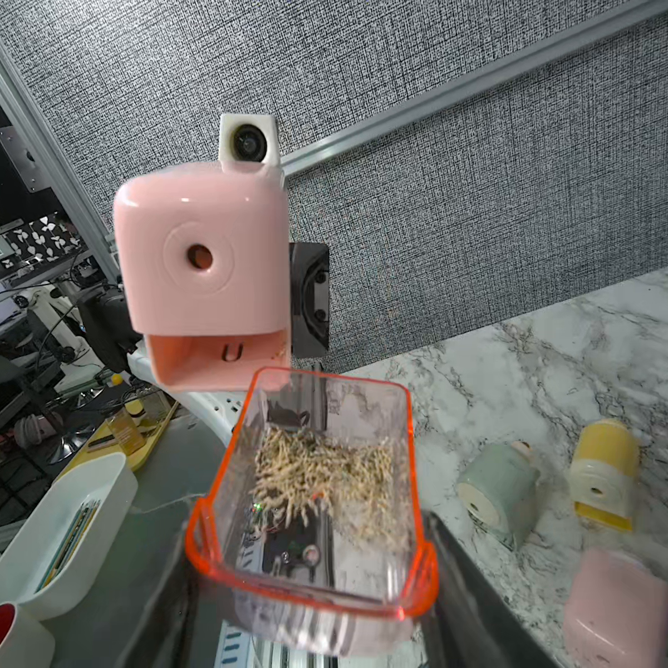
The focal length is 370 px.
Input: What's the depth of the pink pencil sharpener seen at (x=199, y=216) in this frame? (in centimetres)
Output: approximately 11.1 cm
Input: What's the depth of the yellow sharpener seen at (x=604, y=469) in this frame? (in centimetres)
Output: approximately 34.3 cm
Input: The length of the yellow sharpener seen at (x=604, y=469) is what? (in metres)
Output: approximately 0.098 m
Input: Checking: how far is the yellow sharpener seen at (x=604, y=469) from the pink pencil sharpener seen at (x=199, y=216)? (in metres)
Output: approximately 0.412 m
